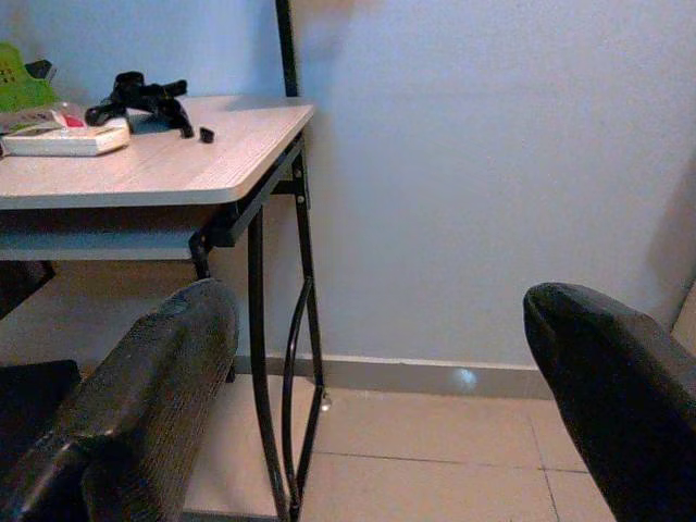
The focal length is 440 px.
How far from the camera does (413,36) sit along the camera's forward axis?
2.239ft

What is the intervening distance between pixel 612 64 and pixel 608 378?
75.5 cm

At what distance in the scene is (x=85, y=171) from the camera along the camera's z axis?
1.398ft

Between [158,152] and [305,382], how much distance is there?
2.336 ft

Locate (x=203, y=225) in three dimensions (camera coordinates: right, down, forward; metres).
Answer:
(-0.146, -0.031, 0.444)

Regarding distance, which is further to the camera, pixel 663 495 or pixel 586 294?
pixel 586 294

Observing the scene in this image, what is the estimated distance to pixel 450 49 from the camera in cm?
68.3

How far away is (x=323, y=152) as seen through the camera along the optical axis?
0.79 m

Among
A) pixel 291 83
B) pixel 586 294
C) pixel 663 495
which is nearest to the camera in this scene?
pixel 663 495

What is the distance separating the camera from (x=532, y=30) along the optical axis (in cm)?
65.6

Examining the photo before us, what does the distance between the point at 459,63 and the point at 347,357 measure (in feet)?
2.19

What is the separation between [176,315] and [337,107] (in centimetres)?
72.5

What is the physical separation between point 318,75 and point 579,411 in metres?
0.73

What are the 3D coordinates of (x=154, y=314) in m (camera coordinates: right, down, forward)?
(-0.034, 0.010, 0.078)

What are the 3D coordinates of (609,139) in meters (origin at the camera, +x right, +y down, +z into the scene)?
(0.422, -0.190, 0.718)

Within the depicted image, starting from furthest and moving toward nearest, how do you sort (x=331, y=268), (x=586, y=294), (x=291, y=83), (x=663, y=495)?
(x=331, y=268), (x=291, y=83), (x=586, y=294), (x=663, y=495)

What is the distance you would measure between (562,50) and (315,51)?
379 millimetres

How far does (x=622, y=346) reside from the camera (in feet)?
0.23

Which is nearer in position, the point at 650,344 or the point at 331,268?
the point at 650,344

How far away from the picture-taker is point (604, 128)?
0.71 metres

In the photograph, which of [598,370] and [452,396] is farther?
[452,396]

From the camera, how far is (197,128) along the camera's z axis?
1.835ft

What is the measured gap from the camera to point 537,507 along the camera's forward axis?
821mm
